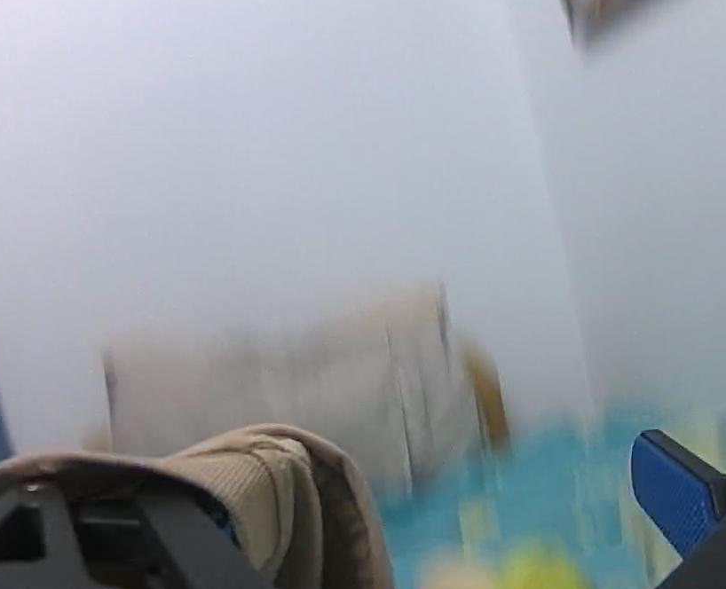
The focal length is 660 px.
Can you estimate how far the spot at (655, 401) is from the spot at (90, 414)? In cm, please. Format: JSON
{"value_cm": 115.1}
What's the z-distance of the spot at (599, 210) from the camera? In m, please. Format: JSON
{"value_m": 1.266}
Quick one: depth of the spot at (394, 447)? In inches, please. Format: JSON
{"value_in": 44.2}
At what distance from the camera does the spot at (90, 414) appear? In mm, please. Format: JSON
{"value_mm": 1281}
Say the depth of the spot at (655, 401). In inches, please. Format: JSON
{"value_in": 47.6}
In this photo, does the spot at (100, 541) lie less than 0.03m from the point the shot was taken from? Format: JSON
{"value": false}
